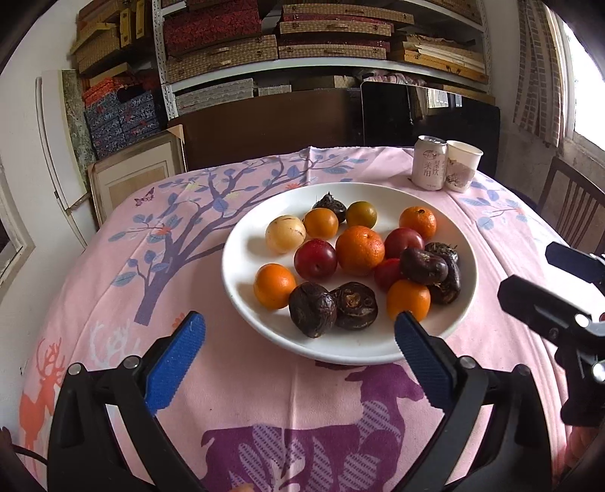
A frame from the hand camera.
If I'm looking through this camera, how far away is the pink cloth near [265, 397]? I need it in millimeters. 143
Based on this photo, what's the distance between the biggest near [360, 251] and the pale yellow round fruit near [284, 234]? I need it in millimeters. 78
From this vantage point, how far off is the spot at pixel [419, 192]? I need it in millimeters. 356
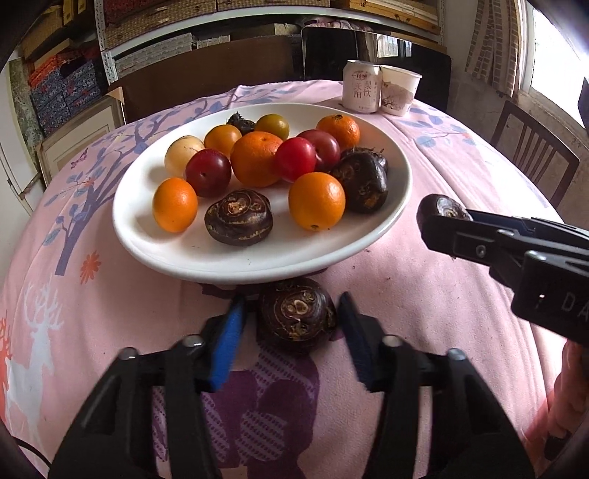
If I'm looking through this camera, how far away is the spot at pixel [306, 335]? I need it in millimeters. 97
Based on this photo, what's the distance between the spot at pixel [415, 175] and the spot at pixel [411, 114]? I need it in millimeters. 212
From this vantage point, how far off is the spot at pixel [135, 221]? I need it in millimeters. 138
